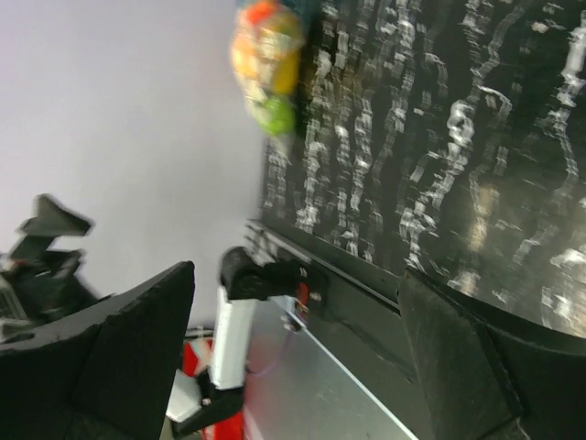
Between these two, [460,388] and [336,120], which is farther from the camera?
[336,120]

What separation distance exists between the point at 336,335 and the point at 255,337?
1.222ft

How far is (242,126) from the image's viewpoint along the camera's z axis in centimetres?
85.5

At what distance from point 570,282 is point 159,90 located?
77.7 centimetres

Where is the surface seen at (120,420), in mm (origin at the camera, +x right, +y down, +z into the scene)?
(-45, 50, 90)

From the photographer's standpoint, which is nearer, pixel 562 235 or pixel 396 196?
pixel 562 235

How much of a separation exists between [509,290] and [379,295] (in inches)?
7.06

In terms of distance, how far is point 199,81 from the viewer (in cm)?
79.2

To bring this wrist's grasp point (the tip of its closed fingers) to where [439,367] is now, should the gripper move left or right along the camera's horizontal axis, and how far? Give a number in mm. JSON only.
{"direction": "right", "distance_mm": 44}

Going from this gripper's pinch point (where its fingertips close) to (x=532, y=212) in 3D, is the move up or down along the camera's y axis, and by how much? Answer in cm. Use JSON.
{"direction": "up", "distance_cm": 2.9}

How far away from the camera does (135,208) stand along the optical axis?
31.40 inches

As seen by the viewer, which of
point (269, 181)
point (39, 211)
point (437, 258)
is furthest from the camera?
point (269, 181)

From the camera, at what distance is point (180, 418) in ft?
2.057

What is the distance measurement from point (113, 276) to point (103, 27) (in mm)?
517

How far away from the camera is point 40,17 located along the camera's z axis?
0.649 meters

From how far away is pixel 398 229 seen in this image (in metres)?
0.434

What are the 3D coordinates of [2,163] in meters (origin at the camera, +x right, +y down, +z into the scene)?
(-0.559, -0.114, 0.673)

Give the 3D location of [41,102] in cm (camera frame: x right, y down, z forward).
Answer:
(-48.8, -23.3, 67.8)

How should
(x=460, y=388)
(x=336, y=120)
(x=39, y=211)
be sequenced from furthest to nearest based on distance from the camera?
(x=336, y=120), (x=39, y=211), (x=460, y=388)

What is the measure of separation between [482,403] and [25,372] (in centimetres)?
9.1

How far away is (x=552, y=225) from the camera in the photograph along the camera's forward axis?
280mm

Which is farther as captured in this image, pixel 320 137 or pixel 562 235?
pixel 320 137

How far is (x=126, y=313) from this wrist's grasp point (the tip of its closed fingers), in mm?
70

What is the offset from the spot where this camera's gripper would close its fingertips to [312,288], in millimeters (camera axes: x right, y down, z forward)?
(29, 90, 460)

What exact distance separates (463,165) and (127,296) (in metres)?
0.338

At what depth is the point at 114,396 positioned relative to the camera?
8.7 cm

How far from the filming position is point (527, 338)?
2.91 inches
